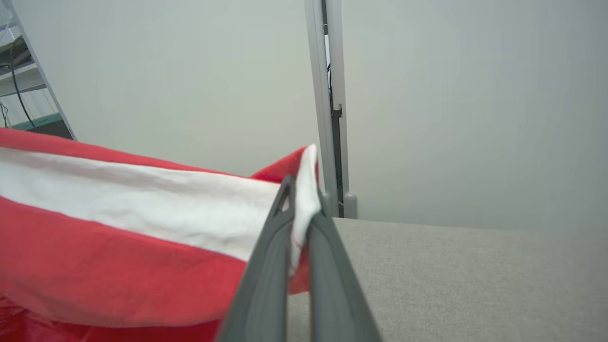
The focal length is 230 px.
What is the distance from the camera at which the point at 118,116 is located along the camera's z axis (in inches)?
31.58

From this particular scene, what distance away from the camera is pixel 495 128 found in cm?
50.6

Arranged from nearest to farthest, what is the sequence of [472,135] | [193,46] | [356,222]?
1. [356,222]
2. [472,135]
3. [193,46]

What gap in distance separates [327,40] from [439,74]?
25.9 cm

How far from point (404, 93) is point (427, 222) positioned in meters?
0.36

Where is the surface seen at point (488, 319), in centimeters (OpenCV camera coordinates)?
(18.4, 15.0, 21.9)

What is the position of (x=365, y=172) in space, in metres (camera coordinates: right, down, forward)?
(0.173, 0.010, 0.641)

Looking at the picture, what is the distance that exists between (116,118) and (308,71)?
0.73 metres

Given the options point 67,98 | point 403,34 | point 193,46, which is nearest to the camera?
point 403,34

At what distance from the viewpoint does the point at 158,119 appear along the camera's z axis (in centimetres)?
76.0

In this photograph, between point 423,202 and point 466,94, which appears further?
point 423,202

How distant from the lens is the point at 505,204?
567 millimetres

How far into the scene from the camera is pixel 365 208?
691 mm

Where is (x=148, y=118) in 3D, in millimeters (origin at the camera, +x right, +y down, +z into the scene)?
(-516, -168, 768)

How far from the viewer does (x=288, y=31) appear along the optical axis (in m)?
0.54

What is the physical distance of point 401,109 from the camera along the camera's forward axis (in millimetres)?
547

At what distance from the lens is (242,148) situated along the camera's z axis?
2.339 feet

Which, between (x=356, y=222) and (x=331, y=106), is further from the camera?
(x=331, y=106)

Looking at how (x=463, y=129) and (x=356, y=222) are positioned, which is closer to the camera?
(x=356, y=222)

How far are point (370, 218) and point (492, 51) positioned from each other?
0.49 m

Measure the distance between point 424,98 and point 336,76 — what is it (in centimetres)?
20.8

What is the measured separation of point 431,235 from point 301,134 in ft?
1.33

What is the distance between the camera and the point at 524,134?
493 mm
